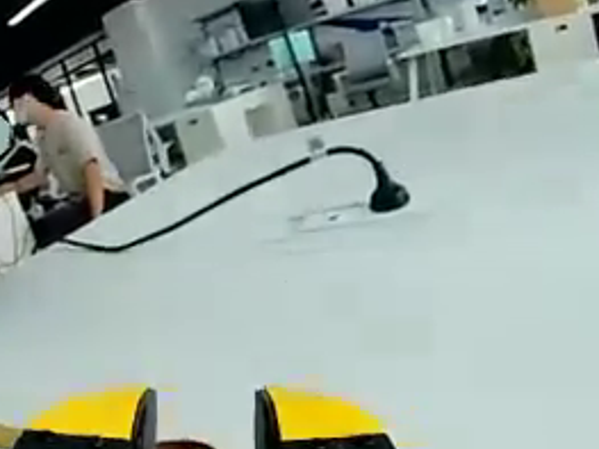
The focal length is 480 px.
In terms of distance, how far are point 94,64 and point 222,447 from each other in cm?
583.7

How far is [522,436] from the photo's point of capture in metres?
0.157

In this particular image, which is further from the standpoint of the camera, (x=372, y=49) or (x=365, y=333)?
(x=372, y=49)

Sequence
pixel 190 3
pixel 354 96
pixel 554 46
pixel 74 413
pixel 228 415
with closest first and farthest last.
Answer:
pixel 74 413, pixel 228 415, pixel 554 46, pixel 354 96, pixel 190 3

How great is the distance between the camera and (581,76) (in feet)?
2.201

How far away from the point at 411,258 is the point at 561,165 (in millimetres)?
183

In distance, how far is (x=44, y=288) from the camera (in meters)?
0.487

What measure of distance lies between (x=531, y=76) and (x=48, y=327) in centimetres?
86.9

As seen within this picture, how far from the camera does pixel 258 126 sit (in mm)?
3672

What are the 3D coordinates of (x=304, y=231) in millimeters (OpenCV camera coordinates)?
(4, 6, 445)

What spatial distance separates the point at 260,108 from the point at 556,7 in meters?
2.364

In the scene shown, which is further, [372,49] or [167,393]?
[372,49]

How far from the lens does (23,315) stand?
419 millimetres

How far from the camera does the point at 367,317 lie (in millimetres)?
276

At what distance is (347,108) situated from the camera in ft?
14.995

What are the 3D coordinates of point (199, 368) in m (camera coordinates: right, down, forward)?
(-0.056, 0.086, 0.271)

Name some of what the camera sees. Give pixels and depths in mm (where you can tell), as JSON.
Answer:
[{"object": "white table", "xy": [579, 336], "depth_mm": 194}, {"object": "black cable", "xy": [222, 199]}]

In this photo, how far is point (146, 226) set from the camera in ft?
2.049
